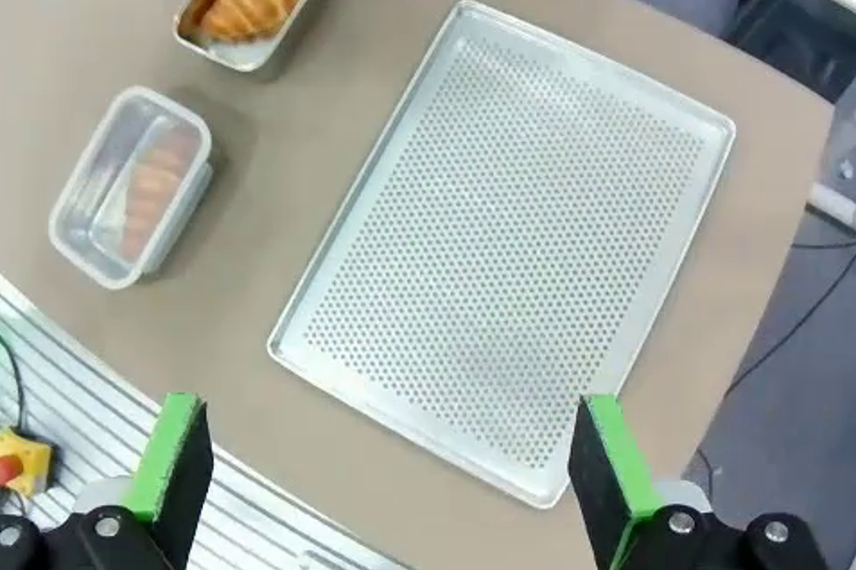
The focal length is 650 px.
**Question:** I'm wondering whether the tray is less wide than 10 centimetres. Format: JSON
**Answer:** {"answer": false}

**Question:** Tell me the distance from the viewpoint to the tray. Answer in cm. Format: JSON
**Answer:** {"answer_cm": 59.6}

